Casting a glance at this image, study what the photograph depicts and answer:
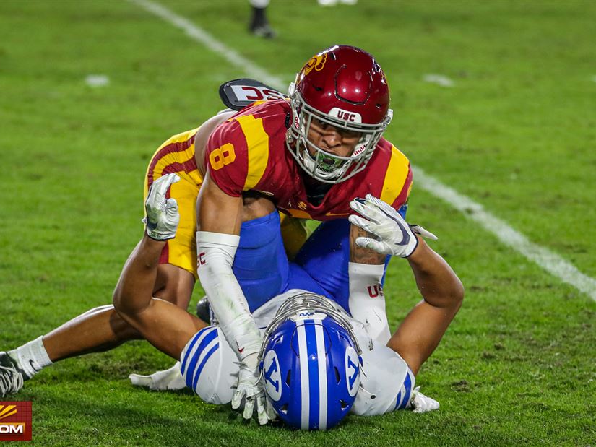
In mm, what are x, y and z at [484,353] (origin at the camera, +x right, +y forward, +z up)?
(848, 10048, -592)

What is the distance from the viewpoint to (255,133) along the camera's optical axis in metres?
8.69

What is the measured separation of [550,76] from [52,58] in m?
5.61

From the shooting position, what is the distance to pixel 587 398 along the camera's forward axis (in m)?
8.87

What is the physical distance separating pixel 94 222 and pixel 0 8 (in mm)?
17550

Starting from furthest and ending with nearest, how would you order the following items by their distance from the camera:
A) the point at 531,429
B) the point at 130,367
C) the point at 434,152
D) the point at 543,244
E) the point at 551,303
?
1. the point at 434,152
2. the point at 543,244
3. the point at 551,303
4. the point at 130,367
5. the point at 531,429

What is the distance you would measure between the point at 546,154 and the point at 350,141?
31.6 feet

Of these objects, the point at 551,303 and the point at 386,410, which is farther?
the point at 551,303

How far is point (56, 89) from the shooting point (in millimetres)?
22012

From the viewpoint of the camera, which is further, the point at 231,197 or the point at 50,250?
the point at 50,250

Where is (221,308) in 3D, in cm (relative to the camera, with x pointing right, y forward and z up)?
(-28, 811, -31)

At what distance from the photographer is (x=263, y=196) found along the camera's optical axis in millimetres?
8969

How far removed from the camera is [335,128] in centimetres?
852

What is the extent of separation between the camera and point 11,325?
10.6 m

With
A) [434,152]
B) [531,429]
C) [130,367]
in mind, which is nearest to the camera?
[531,429]

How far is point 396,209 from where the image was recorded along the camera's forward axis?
8813 millimetres

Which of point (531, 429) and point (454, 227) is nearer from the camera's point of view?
point (531, 429)

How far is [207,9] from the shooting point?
105 ft

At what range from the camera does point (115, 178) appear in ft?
53.6

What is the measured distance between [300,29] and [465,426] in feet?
67.0

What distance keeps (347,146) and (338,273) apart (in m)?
0.89

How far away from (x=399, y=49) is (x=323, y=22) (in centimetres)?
320

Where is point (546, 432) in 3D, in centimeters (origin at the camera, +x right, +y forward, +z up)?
(92, 817, -78)
